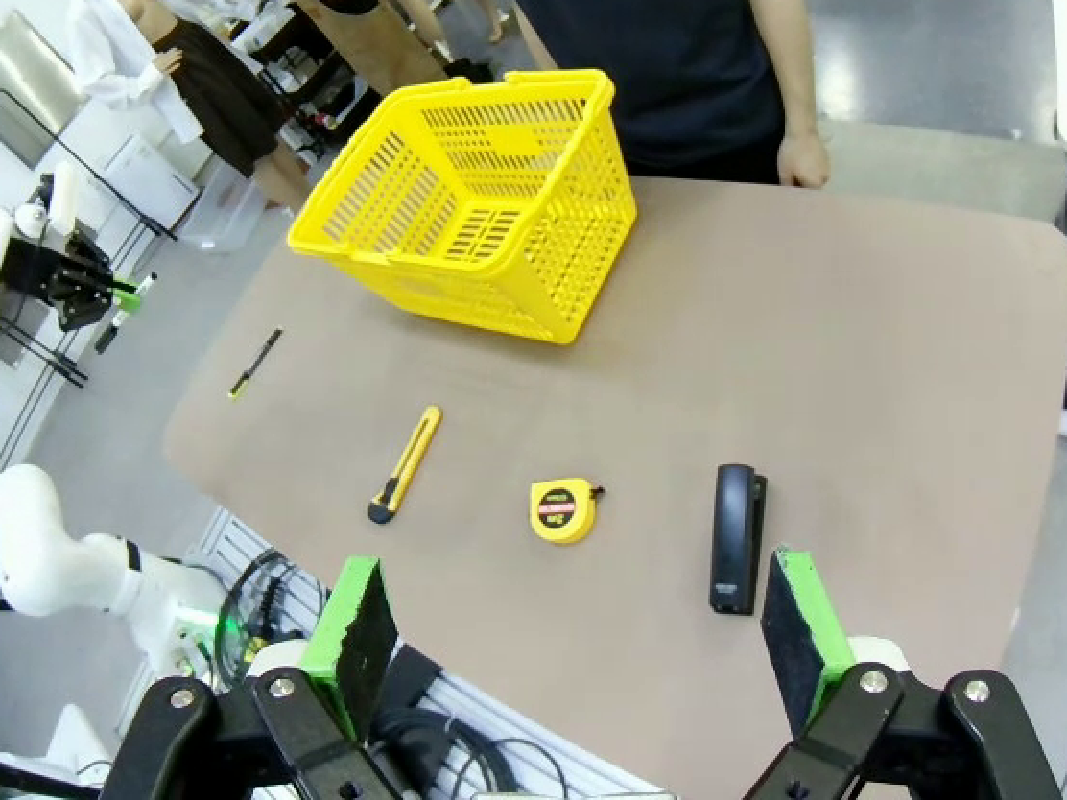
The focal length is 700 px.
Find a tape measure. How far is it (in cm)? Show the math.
Pixel: (563, 503)
Edges: (567, 480), (567, 543)
Apparent span = 543 - 480 = 63 px
True span ≈ 5.8 cm
Depth = focal length · true span / apparent span = 700 · 5.8 / 63 = 64.4 cm
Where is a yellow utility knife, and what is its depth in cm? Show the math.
Pixel: (388, 501)
Edges: (376, 520), (441, 409)
Apparent span = √((441 - 376)² + (520 - 409)²) = 129 px
True span ≈ 14.3 cm
Depth = focal length · true span / apparent span = 700 · 14.3 / 129 = 77.6 cm
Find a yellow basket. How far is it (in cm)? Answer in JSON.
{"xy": [478, 204], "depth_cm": 92.9}
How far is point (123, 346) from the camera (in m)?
3.118
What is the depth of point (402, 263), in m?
0.639
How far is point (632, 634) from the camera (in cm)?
55.5
